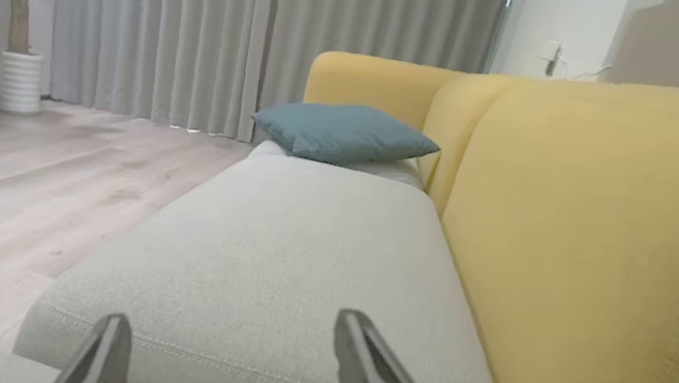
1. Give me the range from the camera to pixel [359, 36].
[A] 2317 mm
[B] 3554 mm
[B] 3554 mm
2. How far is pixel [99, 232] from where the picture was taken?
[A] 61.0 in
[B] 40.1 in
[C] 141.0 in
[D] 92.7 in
[A] 61.0 in
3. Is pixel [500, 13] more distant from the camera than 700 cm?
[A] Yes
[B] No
[B] No
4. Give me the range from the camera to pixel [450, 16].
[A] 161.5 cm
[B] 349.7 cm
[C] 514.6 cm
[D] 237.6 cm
[B] 349.7 cm
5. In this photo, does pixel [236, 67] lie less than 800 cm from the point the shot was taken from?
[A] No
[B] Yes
[B] Yes
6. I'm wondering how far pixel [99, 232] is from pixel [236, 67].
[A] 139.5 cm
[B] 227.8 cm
[B] 227.8 cm
